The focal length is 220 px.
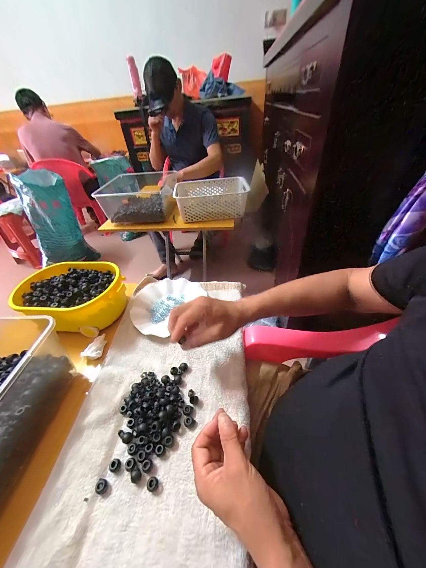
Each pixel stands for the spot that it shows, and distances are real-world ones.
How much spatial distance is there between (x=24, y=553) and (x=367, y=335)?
61.2cm

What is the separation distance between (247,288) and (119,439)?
50.15 inches

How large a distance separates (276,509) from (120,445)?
0.239 meters

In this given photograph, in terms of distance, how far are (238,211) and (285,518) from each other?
0.884 meters

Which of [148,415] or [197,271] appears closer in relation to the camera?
[148,415]

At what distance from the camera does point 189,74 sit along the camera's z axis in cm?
153.2

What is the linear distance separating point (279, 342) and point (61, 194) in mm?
1514

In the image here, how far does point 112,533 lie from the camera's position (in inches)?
10.56

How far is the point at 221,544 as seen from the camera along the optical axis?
255 mm

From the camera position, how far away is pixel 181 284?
595 mm

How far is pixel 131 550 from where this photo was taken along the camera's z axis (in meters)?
0.257

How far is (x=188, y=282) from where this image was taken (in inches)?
23.44

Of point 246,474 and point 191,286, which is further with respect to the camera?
point 191,286

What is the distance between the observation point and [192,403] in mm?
373

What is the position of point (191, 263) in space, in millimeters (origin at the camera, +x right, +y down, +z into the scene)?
(-158, -156, 1610)

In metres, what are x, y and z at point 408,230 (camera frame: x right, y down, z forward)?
(0.475, -0.129, 0.525)

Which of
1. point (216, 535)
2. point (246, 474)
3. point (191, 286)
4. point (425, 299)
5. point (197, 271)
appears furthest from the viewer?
point (197, 271)

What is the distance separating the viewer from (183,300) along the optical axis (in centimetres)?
57.5

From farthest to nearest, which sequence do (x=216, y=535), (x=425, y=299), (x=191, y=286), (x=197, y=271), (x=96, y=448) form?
1. (x=197, y=271)
2. (x=191, y=286)
3. (x=96, y=448)
4. (x=425, y=299)
5. (x=216, y=535)

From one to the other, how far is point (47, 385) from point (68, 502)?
0.538 feet

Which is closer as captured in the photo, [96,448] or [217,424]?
[217,424]

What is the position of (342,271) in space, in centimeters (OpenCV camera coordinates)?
(25.1, -2.5, 42.0)

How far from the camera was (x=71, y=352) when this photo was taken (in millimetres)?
482
